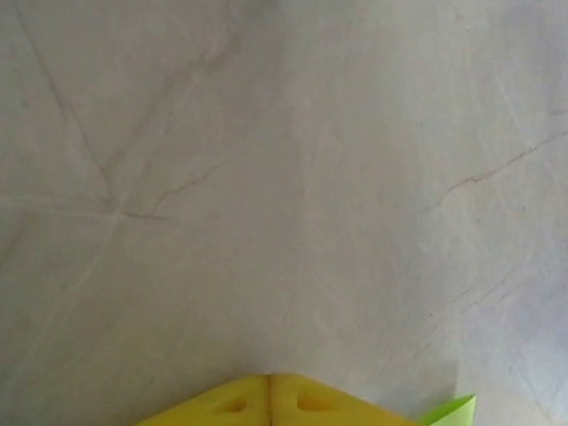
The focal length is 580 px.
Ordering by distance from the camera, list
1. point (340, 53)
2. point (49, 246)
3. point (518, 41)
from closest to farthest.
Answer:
point (49, 246) → point (340, 53) → point (518, 41)

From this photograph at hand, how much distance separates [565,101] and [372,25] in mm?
80

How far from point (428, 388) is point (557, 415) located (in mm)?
92

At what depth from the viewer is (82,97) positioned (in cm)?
6.4

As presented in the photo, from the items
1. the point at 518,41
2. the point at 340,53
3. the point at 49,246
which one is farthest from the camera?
the point at 518,41

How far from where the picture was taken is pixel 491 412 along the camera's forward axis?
0.160 meters

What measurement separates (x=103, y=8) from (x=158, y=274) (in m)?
0.034

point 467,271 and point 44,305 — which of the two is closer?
point 44,305

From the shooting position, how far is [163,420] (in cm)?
7.6

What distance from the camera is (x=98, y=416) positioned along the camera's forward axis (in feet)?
0.247

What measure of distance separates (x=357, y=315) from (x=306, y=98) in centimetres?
4.3

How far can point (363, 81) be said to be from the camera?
9.5 centimetres

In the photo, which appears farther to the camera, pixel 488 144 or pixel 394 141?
pixel 488 144

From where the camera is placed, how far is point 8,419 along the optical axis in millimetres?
67

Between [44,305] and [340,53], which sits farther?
[340,53]

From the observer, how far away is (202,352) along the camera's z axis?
0.085 meters

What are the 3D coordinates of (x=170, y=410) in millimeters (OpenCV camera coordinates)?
(-15, 27, 78)

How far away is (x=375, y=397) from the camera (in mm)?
119

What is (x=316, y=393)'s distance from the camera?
84 millimetres

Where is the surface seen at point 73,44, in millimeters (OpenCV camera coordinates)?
(-23, -19, 62)

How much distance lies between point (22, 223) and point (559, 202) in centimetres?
14.3

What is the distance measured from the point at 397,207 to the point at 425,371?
0.043 m

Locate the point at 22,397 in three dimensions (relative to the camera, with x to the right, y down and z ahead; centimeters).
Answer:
(-3.1, 2.2, 6.7)
